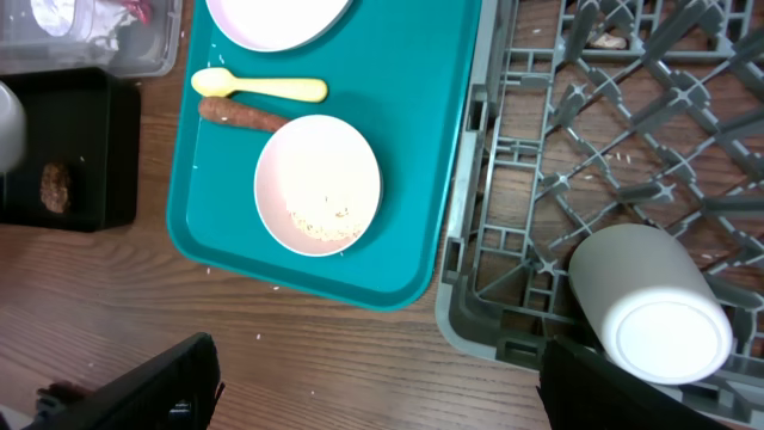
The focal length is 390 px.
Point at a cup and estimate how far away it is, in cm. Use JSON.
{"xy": [651, 298], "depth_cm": 19.6}
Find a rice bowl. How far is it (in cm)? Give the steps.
Pixel: (316, 185)
Endpoints: (318, 115), (318, 256)
Apparent size = 256 - 115 = 141 px
Real size ≈ 12.0 cm
Depth = focal length × real size / apparent size = 390 × 12.0 / 141 = 33.2 cm
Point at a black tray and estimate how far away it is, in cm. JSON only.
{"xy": [84, 120], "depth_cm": 49.2}
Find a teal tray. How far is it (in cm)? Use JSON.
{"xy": [419, 142], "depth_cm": 34.7}
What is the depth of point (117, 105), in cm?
43.2
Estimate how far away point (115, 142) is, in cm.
43.2
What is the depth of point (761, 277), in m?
0.27
